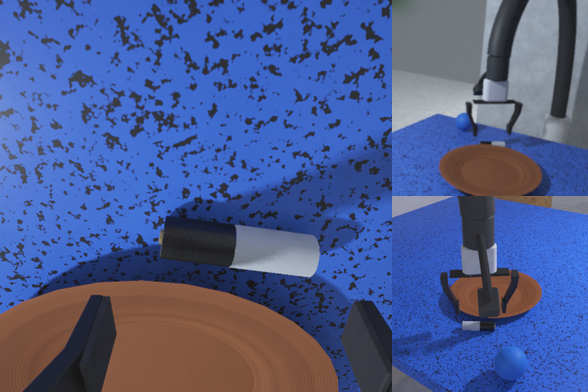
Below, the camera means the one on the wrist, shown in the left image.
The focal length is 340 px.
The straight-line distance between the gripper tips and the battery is 2.8 cm.
